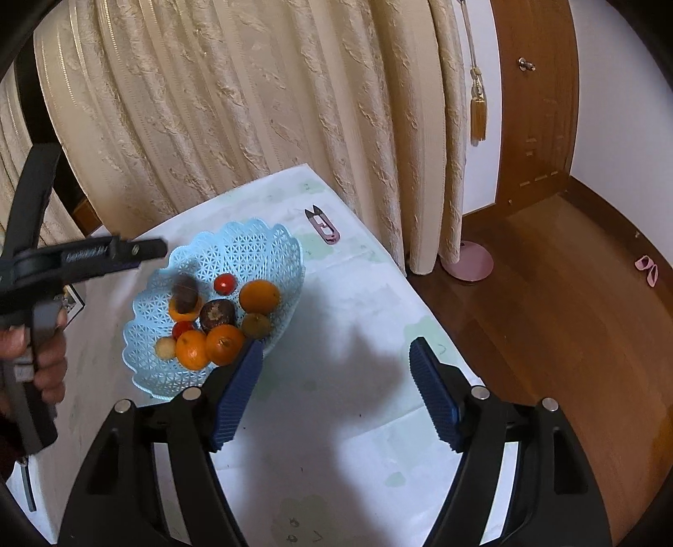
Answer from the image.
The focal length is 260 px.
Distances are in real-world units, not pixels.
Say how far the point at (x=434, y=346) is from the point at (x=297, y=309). 133 mm
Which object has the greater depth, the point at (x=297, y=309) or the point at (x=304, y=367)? The point at (x=297, y=309)
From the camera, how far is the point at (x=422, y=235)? 941 mm
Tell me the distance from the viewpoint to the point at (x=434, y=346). 194 mm
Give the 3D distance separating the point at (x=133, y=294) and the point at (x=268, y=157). 487 mm
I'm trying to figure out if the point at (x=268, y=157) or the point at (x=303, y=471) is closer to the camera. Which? The point at (x=303, y=471)
